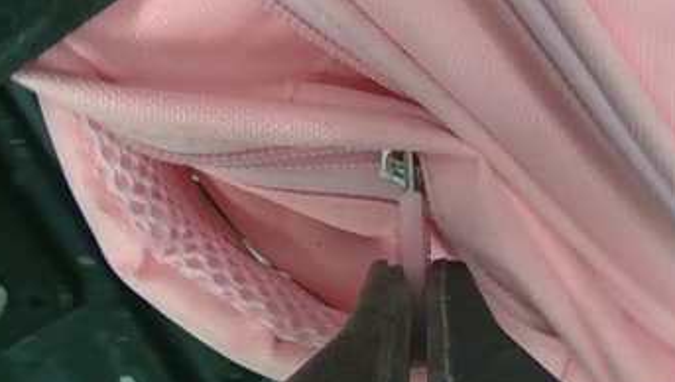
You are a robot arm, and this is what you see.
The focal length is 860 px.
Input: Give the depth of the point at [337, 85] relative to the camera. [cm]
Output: I'd say 14.8cm.
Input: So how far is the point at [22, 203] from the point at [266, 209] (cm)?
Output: It comes to 18.5cm.
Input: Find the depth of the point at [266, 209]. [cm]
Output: Close to 16.6cm.
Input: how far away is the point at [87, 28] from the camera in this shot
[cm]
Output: Maybe 13.9cm.
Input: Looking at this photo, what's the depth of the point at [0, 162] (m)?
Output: The depth is 0.321m.
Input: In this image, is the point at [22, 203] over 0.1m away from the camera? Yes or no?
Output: Yes
